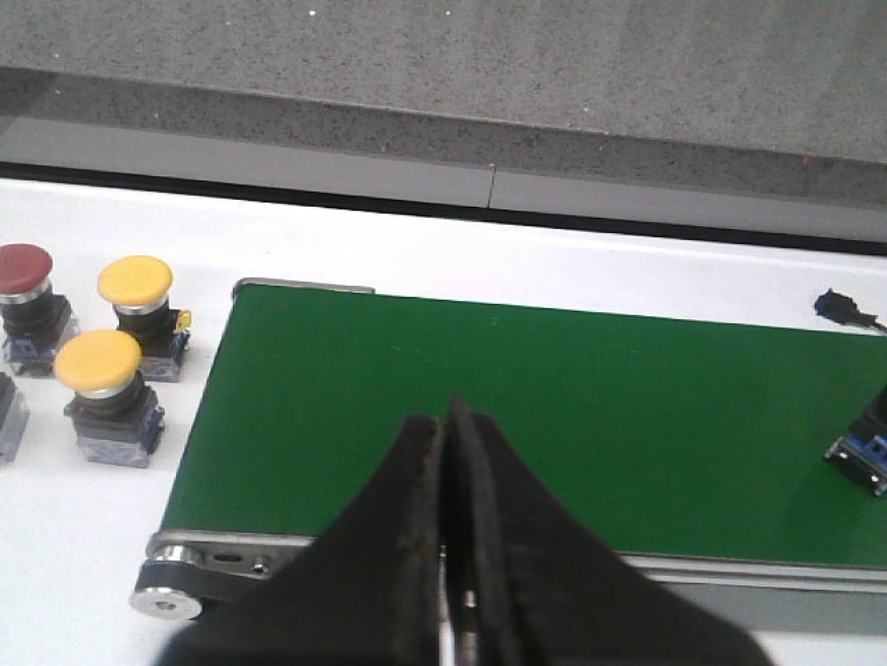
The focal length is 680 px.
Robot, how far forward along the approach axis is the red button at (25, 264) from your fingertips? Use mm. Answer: 261 millimetres
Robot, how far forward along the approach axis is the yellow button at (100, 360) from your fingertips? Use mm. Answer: 208 millimetres
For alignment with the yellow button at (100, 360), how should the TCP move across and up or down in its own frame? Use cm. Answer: left: 16 centimetres, then down: 7 centimetres
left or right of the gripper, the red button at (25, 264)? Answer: left
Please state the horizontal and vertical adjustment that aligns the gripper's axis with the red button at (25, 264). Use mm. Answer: left: 222 millimetres, then down: 38 millimetres
